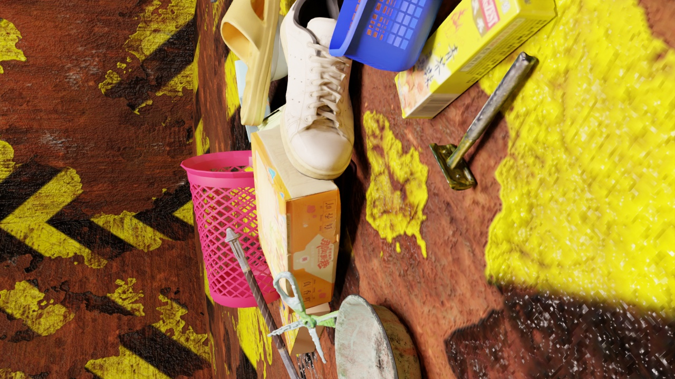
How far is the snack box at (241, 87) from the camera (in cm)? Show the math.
Edge pixels: (239, 59), (255, 131)
Real size ≈ 13.5 cm
Size in pixels = sqrt((255 - 239)^2 + (131 - 59)^2) = 74 px
Focal length ≈ 480 px
Depth = focal length * real size / size in pixels = 480 * 13.5 / 74 = 87.6 cm
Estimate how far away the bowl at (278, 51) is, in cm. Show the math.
Edge pixels: (279, 14), (279, 79)
Real size ≈ 10.3 cm
Size in pixels = 79 - 14 = 65 px
Depth = focal length * real size / size in pixels = 480 * 10.3 / 65 = 76.1 cm
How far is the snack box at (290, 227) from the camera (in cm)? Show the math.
Edge pixels: (254, 133), (328, 301)
Real size ≈ 23.8 cm
Size in pixels = sqrt((328 - 254)^2 + (301 - 133)^2) = 184 px
Depth = focal length * real size / size in pixels = 480 * 23.8 / 184 = 62.1 cm
